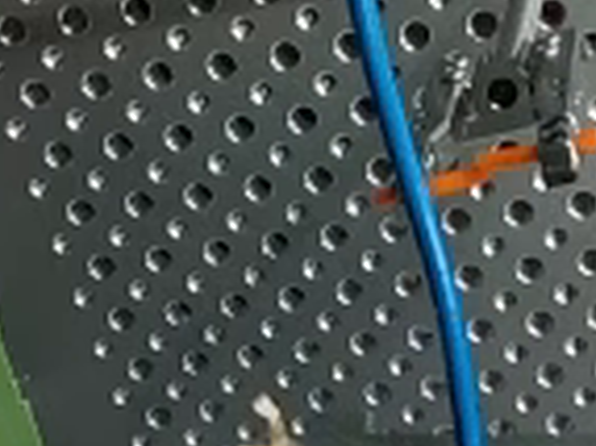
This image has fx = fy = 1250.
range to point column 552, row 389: 40.9 centimeters.
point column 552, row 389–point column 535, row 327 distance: 2.3 centimeters.
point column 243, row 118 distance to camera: 39.8 centimeters.
